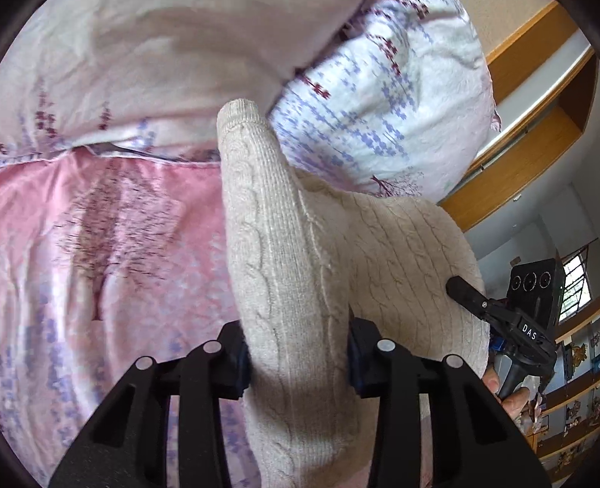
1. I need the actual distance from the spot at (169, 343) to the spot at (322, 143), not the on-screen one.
It's about 23.8 cm.
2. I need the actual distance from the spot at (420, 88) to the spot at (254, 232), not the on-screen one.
It's about 28.8 cm.
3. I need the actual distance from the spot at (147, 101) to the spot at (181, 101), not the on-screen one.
It's about 2.9 cm.
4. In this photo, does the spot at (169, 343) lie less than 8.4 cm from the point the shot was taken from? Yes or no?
no
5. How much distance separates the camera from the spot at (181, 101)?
Around 14.2 cm.
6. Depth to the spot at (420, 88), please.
I'd say 22.1 cm.
